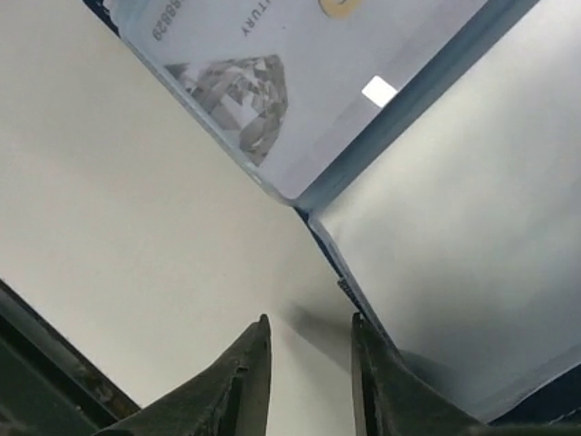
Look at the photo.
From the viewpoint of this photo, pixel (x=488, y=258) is 10.7 cm away.
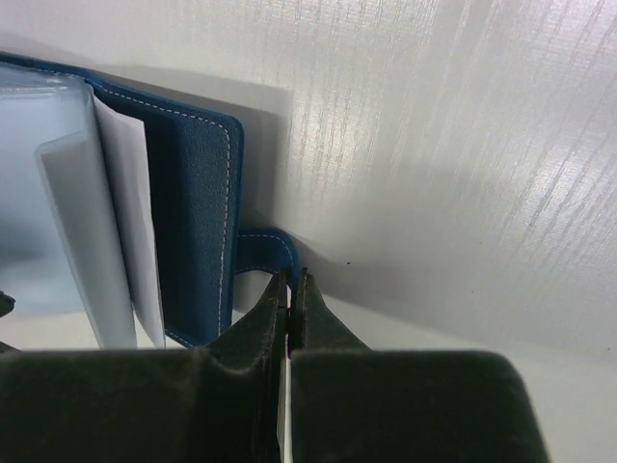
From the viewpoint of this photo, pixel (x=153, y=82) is 13.3 cm away.
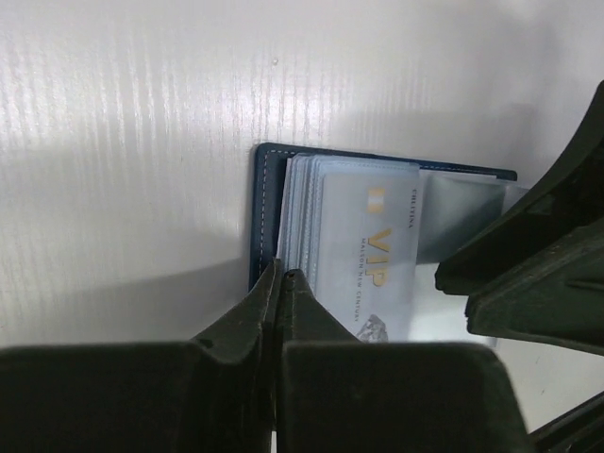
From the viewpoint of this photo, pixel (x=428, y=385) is 3.1 cm away.
